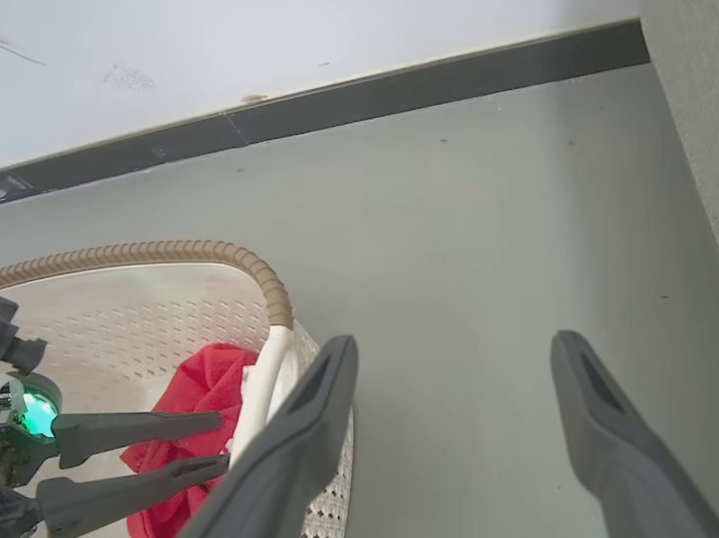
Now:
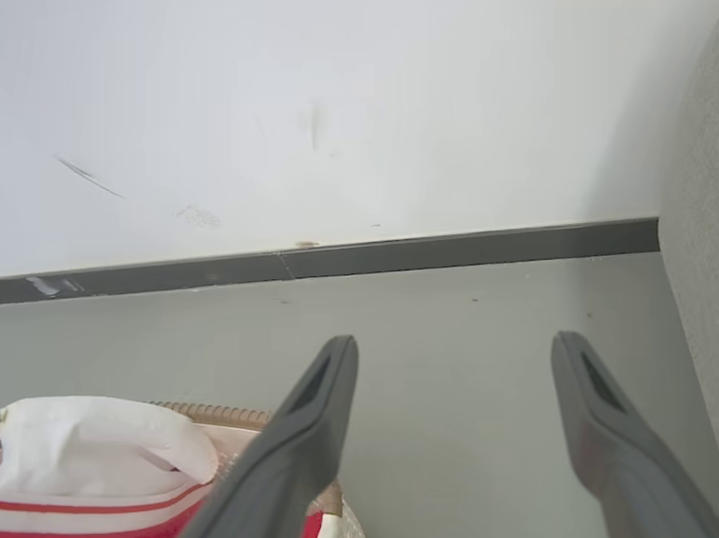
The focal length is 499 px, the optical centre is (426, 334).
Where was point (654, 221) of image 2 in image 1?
[637, 23]
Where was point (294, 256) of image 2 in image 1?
[242, 114]
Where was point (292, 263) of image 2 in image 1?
[242, 125]
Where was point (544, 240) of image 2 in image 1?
[517, 61]
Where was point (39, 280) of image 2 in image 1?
out of view
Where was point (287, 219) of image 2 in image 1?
[226, 68]
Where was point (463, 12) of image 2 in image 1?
out of view
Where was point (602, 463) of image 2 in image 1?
on the gripper
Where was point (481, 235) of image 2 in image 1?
[445, 63]
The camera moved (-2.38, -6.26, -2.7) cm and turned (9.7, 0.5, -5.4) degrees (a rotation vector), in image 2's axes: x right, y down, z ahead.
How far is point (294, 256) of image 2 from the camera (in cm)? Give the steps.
Match in image 1: (242, 114)
Lens distortion: small
With the camera's turn undone = (242, 114) rotated by (-9.7, -0.5, 5.4) degrees = (265, 193)
Shift in y = 193 - 256 = -63 px
Pixels from centre = 193 - 334 = -141 px
Depth = (focal length * move down - pixels from centre * move ahead) / shift = (499 * (-6.26) - (-141) * (-2.7)) / (-63) = (-3123.74 - 380.7) / (-63) = -3504.44 / (-63) = 55.6 cm
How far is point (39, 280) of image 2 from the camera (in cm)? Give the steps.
Match in image 1: out of view, so can't triangulate
Depth by eye ~ 62.5 cm
